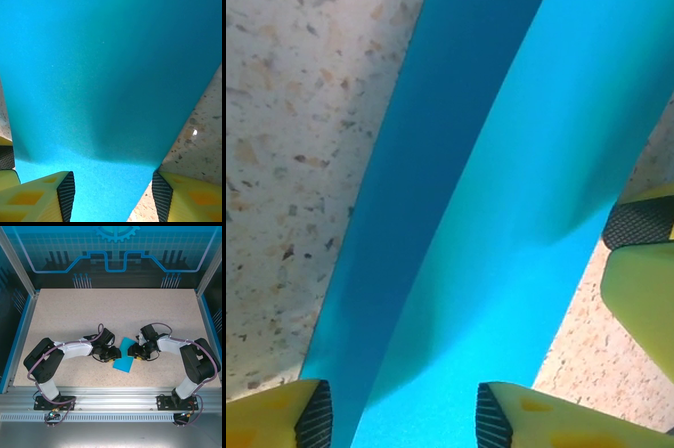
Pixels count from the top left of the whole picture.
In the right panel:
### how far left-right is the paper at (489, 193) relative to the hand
Right: 1.7 centimetres

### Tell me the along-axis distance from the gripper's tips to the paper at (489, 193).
1.8 centimetres

